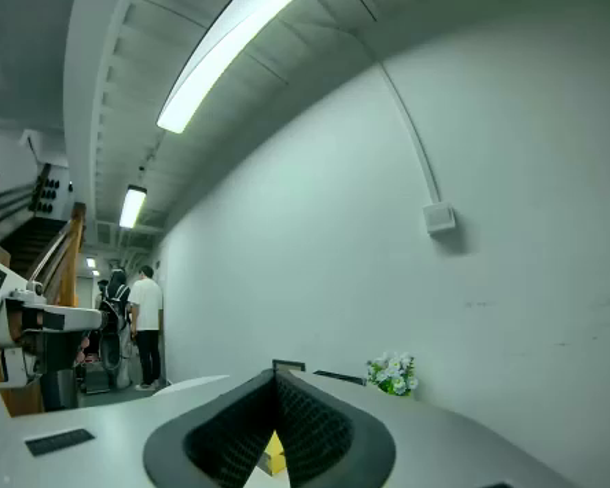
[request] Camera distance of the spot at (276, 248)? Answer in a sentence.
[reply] In camera coordinates, the spot at (276, 248) has a depth of 109.9 centimetres.
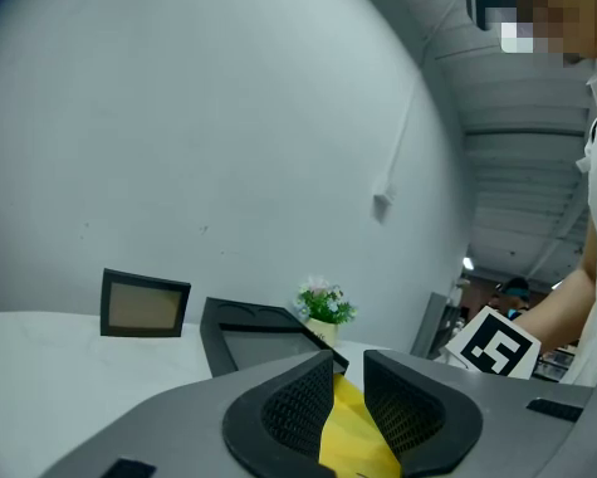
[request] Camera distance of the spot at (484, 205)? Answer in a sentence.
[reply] In camera coordinates, the spot at (484, 205) has a depth of 187.1 centimetres.
